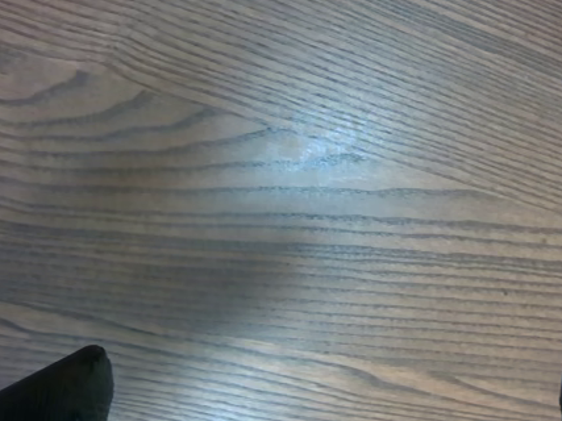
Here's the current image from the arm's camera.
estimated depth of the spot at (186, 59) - 22.8 cm.
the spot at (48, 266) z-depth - 23.1 cm.
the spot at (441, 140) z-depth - 24.9 cm.
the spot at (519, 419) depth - 27.7 cm.
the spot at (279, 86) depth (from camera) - 23.5 cm.
